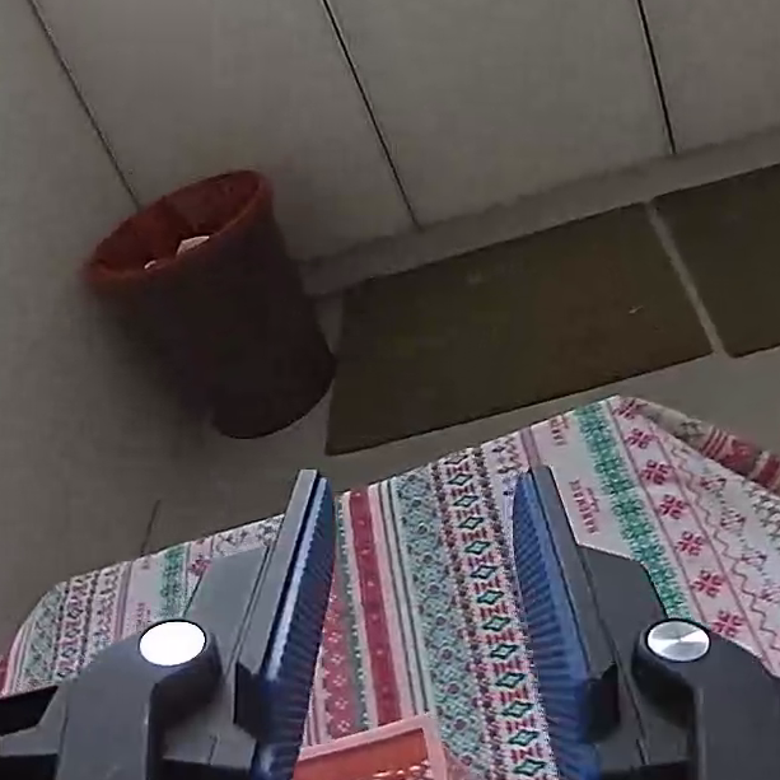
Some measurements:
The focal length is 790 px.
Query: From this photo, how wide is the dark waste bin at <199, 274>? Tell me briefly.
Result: Somewhere near 8.9 in.
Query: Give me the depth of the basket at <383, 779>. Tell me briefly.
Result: Around 11.4 in.
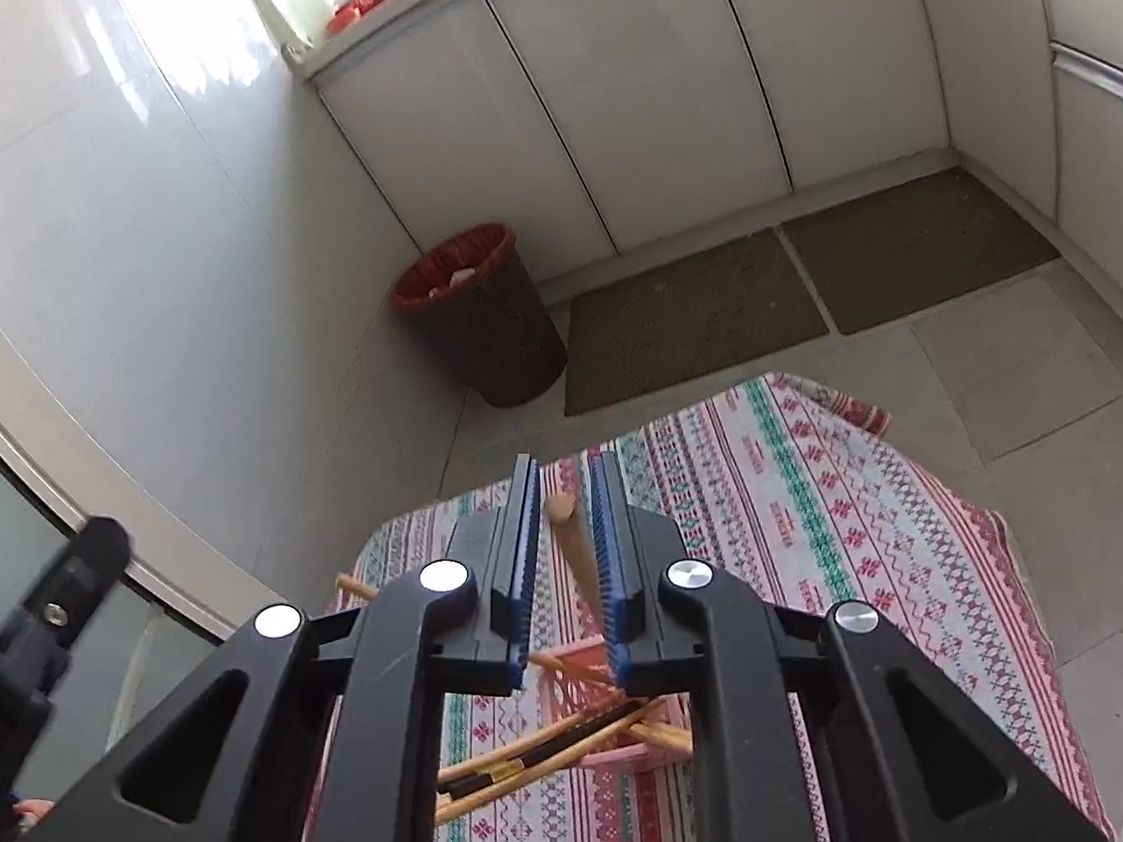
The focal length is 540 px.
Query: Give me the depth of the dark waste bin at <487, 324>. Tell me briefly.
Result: Around 38.0 in.
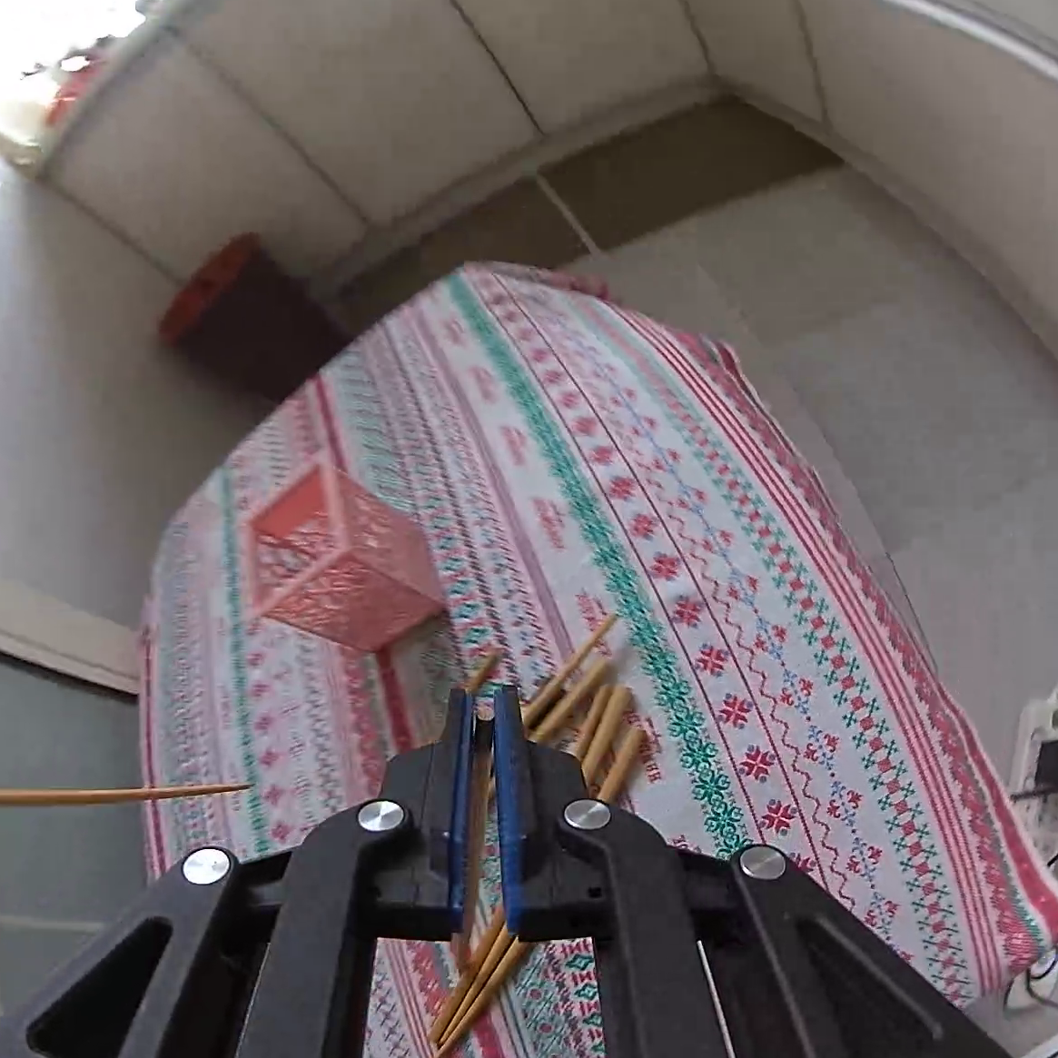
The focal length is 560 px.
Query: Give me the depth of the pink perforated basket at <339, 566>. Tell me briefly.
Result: Around 11.2 in.
